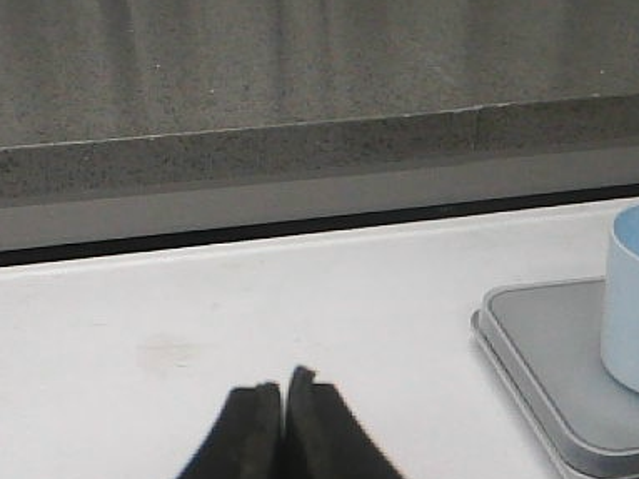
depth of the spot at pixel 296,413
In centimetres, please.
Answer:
About 11.1 centimetres.
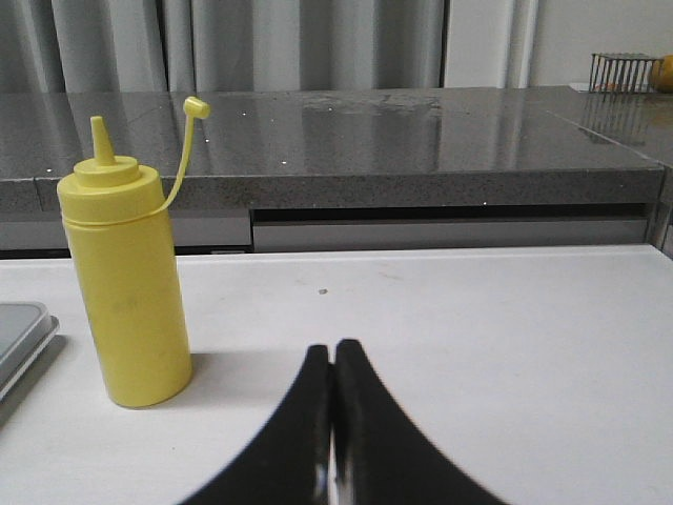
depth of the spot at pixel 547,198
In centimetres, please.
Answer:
About 56.9 centimetres.
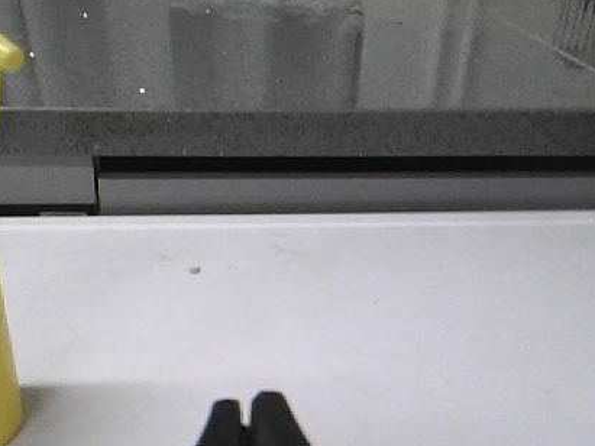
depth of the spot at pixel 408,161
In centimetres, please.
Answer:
About 62.7 centimetres.
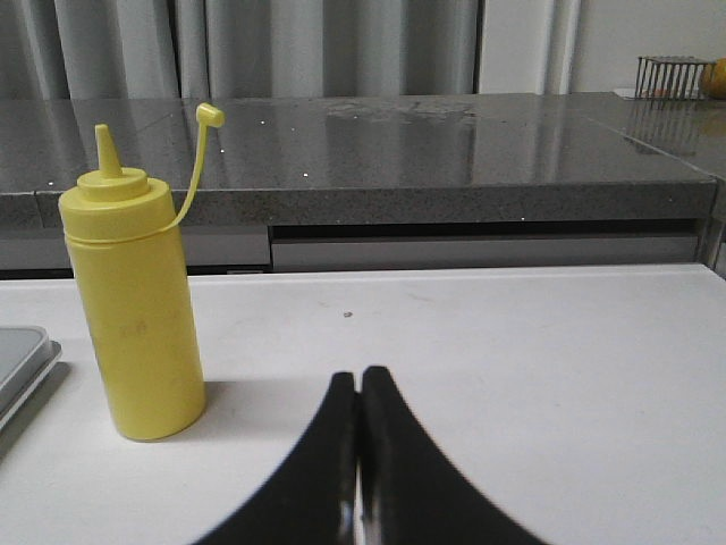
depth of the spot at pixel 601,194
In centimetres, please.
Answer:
About 56.0 centimetres.
